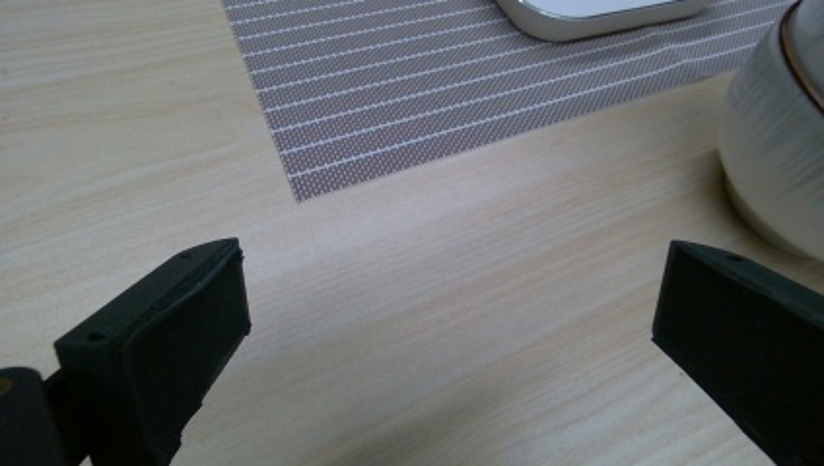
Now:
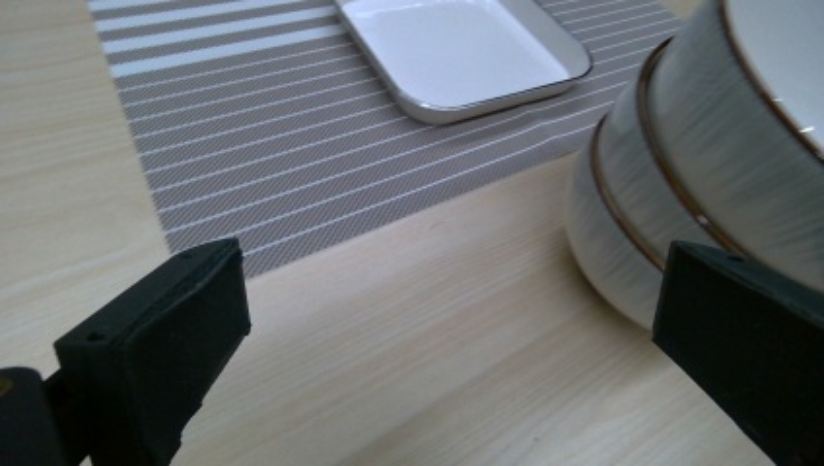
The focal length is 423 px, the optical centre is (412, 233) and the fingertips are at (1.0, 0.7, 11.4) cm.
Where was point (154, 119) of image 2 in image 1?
[257, 22]
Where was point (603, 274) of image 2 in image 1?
[770, 198]
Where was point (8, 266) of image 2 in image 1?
[123, 154]
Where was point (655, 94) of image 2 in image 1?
out of view
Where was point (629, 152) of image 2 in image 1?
out of view
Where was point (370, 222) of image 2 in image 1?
[485, 135]
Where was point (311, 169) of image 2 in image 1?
[418, 80]
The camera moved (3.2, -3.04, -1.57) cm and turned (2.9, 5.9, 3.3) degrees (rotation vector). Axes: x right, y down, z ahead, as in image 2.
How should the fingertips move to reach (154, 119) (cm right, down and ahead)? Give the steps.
In image 1: (257, 22)
Lens distortion: small
Corrected for the turn = (257, 22) rotated by (-2.9, -5.9, -3.3) degrees = (198, 50)
Shift in y = 50 - 119 = -69 px
Pixels from centre = 50 - 233 = -183 px
Depth = (focal length * move down - pixels from centre * move ahead) / shift = (423 * (-3.04) - (-183) * (-1.57)) / (-69) = (-1285.92 - 287.31) / (-69) = -1573.23 / (-69) = 22.8 cm
Right of the camera = (x - centre x) * depth / focal length = (154 - 412) * 22.8 / 423 = -13.9 cm
Down from the camera = (y - centre y) * depth / focal length = (119 - 233) * 22.8 / 423 = -6.1 cm
Offset = (right, down, depth) - fingertips = (-13.9, -6.1, 22.8) - (1.0, 0.7, 11.4) = (-14.9, -6.8, 11.4) cm
Is that point where the fingertips would close? no
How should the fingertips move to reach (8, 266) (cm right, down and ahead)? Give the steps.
In image 1: (123, 154)
Lens distortion: small
Corrected for the turn = (123, 154) rotated by (-2.9, -5.9, -3.3) degrees = (53, 190)
Shift in y = 190 - 266 = -76 px
Pixels from centre = 190 - 233 = -43 px
Depth = (focal length * move down - pixels from centre * move ahead) / shift = (423 * (-3.04) - (-43) * (-1.57)) / (-76) = (-1285.92 - 67.51) / (-76) = -1353.43 / (-76) = 17.8 cm
Right of the camera = (x - centre x) * depth / focal length = (8 - 412) * 17.8 / 423 = -17.0 cm
Down from the camera = (y - centre y) * depth / focal length = (266 - 233) * 17.8 / 423 = 1.4 cm
Offset = (right, down, depth) - fingertips = (-17.0, 1.4, 17.8) - (1.0, 0.7, 11.4) = (-18.0, 0.7, 6.4) cm
Is that point where the fingertips would close? no
